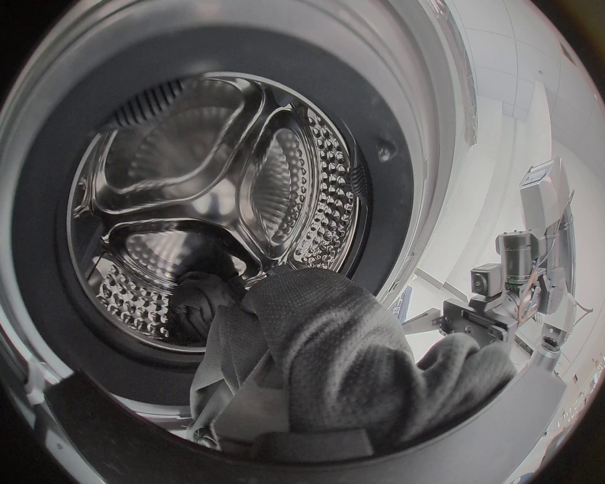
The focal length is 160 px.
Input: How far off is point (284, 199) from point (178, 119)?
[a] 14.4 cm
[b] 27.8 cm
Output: [b] 27.8 cm
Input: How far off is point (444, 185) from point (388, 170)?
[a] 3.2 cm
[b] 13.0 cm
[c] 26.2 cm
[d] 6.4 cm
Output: [b] 13.0 cm
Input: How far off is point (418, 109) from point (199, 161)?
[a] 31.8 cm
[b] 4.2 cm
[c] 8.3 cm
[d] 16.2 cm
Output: [a] 31.8 cm
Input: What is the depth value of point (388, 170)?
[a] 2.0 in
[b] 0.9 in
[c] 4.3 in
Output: [c] 4.3 in
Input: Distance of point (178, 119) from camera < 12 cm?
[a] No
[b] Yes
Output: [a] No
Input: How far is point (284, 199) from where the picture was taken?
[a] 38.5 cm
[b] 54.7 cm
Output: [a] 38.5 cm
